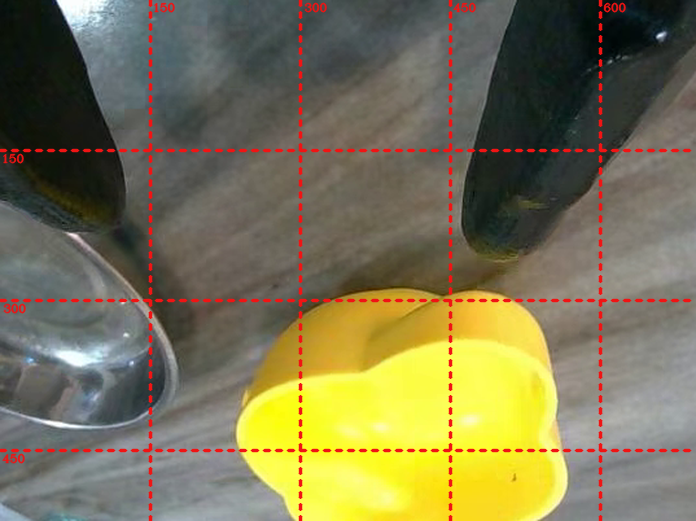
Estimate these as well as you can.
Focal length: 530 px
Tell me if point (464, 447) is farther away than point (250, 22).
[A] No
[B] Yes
B
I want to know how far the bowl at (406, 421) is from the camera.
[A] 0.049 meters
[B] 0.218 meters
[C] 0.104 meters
B
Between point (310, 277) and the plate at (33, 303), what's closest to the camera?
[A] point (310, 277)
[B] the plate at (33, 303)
A
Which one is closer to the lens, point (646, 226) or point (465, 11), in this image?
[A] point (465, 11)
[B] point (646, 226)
A
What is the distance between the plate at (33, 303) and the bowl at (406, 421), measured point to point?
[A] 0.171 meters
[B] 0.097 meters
A
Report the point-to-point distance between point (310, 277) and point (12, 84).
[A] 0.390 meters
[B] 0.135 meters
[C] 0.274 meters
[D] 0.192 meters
B
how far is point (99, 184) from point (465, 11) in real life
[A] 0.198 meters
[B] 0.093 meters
B
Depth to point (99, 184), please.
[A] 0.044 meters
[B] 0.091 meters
B
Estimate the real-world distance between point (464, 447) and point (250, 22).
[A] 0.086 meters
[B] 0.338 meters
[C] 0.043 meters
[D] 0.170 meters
D
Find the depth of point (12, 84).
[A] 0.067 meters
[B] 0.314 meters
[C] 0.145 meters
A
